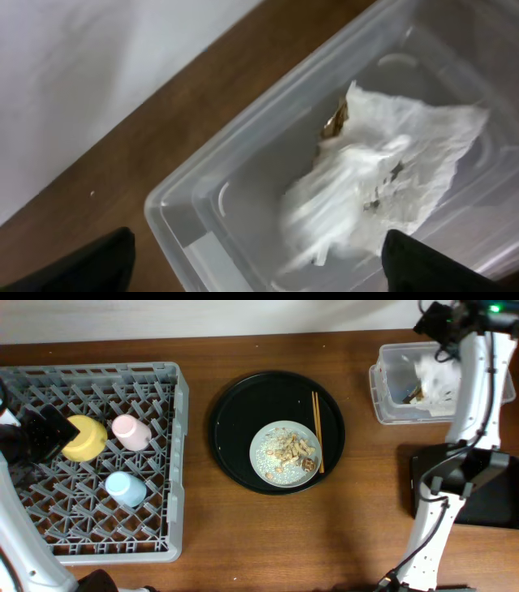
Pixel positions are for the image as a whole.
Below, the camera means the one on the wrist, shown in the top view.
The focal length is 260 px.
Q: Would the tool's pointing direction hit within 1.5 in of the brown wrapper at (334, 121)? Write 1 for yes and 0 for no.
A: 0
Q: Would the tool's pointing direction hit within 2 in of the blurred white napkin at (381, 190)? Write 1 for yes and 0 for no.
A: 0
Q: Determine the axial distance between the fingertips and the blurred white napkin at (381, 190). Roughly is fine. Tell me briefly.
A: 5 in.
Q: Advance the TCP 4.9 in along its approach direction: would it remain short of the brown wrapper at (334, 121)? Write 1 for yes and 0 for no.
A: 1
